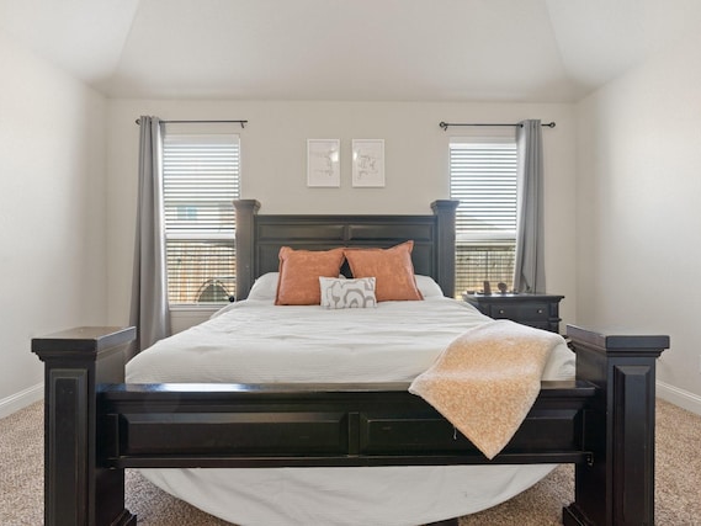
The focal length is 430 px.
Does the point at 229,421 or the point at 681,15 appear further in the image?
the point at 681,15

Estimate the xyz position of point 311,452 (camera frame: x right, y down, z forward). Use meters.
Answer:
(-0.12, 0.58, 1.31)

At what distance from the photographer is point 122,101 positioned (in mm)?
3853

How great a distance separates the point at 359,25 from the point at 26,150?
2.58 metres

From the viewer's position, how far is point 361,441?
1317mm

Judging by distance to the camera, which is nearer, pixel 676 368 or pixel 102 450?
pixel 102 450

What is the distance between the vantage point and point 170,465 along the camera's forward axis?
4.23 ft

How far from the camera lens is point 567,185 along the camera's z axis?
400 cm

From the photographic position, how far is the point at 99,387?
126 cm

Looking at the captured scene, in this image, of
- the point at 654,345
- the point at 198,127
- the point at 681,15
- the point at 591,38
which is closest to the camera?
the point at 654,345

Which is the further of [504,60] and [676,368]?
[504,60]

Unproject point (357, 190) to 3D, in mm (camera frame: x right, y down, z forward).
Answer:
(67, -664, 3924)

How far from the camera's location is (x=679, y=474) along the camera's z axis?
6.28 ft

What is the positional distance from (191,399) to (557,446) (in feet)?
3.71

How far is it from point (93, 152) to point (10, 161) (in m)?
0.95

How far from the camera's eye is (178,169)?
156 inches

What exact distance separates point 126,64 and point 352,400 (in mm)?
3622

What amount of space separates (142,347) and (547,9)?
13.9 ft

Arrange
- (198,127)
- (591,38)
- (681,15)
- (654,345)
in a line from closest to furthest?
(654,345), (681,15), (591,38), (198,127)

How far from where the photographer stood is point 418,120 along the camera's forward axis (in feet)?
12.9

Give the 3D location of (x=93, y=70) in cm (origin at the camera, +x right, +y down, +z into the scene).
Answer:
(-209, -156, 348)

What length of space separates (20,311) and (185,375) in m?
2.19

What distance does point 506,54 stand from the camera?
3586 millimetres
